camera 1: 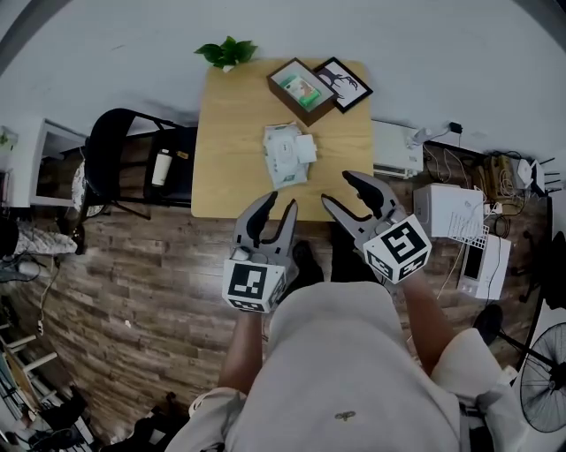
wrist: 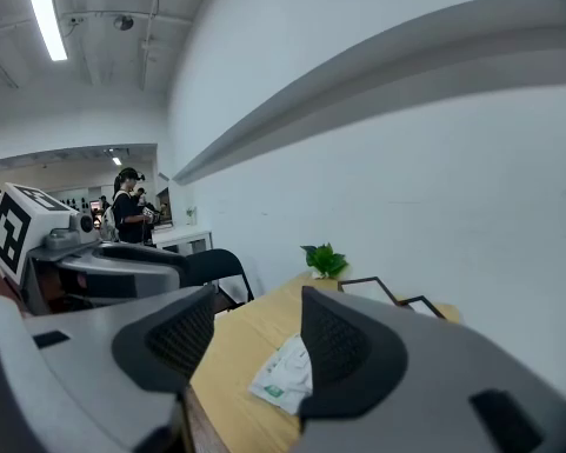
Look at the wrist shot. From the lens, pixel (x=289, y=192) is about 86.3 cm away.
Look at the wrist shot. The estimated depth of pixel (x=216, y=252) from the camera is 109.7 cm.
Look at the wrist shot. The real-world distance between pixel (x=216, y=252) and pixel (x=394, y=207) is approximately 99.3 cm.
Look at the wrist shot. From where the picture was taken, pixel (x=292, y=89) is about 54.5 cm away.
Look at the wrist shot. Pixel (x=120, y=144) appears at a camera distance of 198.3 cm.
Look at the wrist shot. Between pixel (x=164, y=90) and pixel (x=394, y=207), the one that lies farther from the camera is pixel (x=164, y=90).
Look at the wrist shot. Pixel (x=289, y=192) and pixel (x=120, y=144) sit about 311.9 cm from each other.
